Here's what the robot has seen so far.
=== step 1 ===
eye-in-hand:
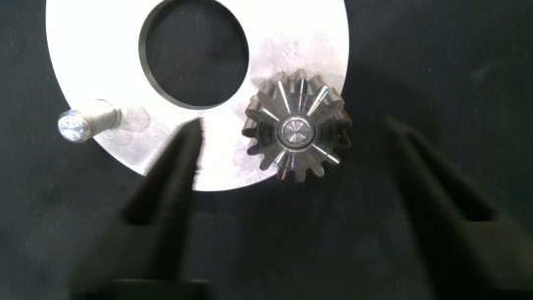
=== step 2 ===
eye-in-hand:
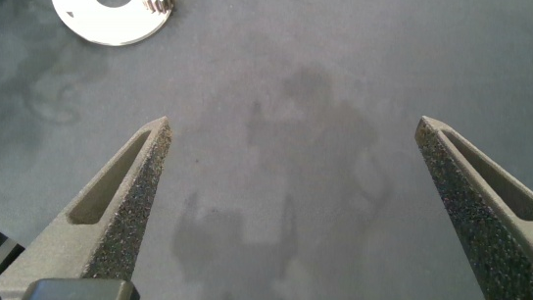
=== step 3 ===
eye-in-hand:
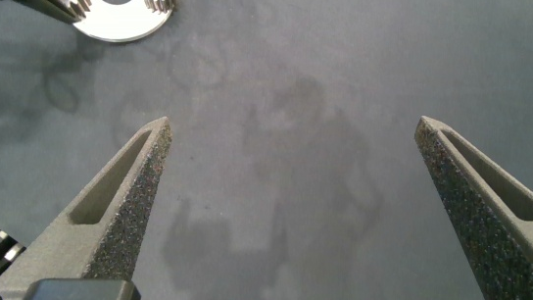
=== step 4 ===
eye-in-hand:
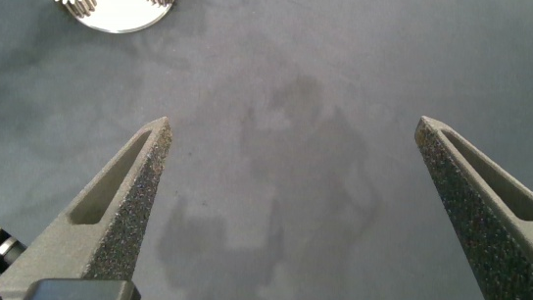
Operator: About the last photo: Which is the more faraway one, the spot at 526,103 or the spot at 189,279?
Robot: spot at 526,103
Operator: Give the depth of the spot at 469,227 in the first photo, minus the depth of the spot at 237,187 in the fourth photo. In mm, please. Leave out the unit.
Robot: -283
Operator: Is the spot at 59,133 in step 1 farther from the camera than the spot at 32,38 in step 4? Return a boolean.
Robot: false
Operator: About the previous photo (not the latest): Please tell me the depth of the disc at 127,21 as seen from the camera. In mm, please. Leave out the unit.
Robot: 371
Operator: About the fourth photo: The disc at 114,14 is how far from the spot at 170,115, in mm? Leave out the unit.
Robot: 136
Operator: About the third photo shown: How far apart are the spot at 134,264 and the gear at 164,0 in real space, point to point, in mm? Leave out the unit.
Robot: 355
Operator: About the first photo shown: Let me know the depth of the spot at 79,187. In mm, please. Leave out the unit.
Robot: 182
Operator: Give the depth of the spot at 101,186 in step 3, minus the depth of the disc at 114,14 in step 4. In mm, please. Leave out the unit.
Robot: -273
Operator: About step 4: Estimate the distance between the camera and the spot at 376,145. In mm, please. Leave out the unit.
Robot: 398
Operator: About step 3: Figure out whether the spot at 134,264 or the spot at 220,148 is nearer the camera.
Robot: spot at 134,264
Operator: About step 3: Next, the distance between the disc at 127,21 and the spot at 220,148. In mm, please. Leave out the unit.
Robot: 187
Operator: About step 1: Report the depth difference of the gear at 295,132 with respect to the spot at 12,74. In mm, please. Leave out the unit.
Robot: -47
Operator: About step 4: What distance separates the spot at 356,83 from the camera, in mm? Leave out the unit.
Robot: 408
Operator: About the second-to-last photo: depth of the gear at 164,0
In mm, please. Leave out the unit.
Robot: 366
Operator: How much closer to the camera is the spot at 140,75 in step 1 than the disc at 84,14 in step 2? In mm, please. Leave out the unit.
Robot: 211
